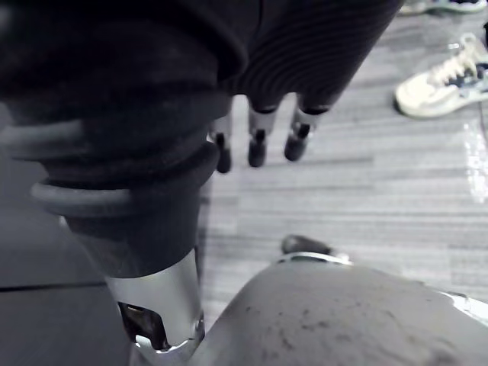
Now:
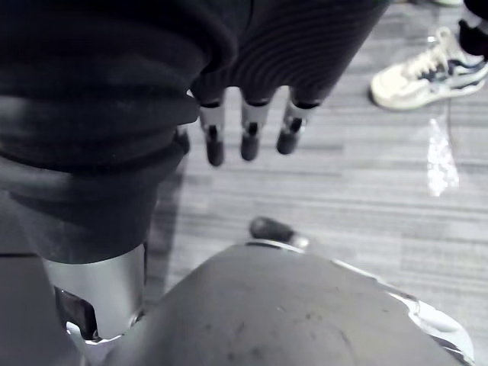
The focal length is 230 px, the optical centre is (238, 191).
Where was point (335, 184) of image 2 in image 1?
[369, 196]
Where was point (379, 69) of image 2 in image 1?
[403, 79]
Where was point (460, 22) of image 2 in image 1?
[485, 26]
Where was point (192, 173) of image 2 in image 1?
[218, 195]
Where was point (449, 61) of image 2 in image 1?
[477, 65]
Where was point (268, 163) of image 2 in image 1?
[295, 179]
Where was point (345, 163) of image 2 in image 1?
[376, 175]
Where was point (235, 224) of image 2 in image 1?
[266, 244]
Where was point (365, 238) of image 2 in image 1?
[408, 252]
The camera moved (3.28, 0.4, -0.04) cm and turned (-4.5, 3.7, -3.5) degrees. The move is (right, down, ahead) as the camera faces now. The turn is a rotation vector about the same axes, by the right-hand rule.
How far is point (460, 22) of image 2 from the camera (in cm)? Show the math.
In image 1: (485, 26)
Lens distortion: too large to triangulate
Depth ≈ 37.5 cm
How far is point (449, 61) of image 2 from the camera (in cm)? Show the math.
In image 1: (477, 65)
Lens distortion: too large to triangulate
Depth ≈ 42.1 cm
